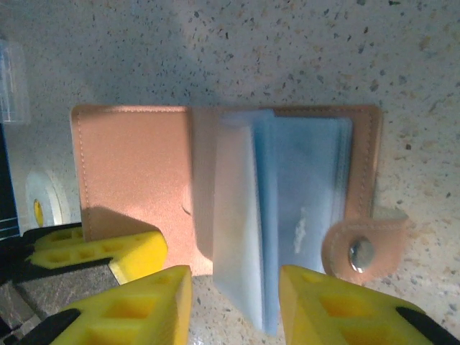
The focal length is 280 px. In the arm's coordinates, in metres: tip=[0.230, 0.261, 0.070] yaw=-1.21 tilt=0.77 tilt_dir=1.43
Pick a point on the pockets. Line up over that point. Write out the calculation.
Pockets: pixel (247, 215)
Going straight down, the gripper lands at: (275, 256)
Error right in the picture ≈ -0.011 m
Error up in the picture ≈ 0.015 m
Picture right, in the arm's axes = (cos(yaw), sin(yaw)) = (cos(-1.21), sin(-1.21)) = (0.353, -0.936)
Picture up, in the arm's axes = (-sin(yaw), cos(yaw)) = (0.936, 0.353)
Move = error right * picture right + error up * picture up = -0.011 * (0.353, -0.936) + 0.015 * (0.936, 0.353) = (0.010, 0.016) m
Target = tip + move = (0.230, 0.261) + (0.010, 0.016) = (0.240, 0.277) m
Length of the move = sqrt(0.010^2 + 0.016^2) = 0.019 m
Lined up to begin with (within 0.02 m)? 0.019 < 0.02, so yes
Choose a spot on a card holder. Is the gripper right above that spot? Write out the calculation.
Card holder: pixel (137, 169)
Going straight down, the gripper lands at: (275, 256)
Error right in the picture ≈ -0.076 m
Error up in the picture ≈ 0.032 m
Picture right, in the arm's axes = (cos(yaw), sin(yaw)) = (cos(-1.21), sin(-1.21)) = (0.353, -0.936)
Picture up, in the arm's axes = (-sin(yaw), cos(yaw)) = (0.936, 0.353)
Move = error right * picture right + error up * picture up = -0.076 * (0.353, -0.936) + 0.032 * (0.936, 0.353) = (0.003, 0.082) m
Target = tip + move = (0.230, 0.261) + (0.003, 0.082) = (0.233, 0.343) m
Length of the move = sqrt(0.003^2 + 0.082^2) = 0.082 m
Lined up (within 0.02 m)? 0.082 >= 0.02, so no
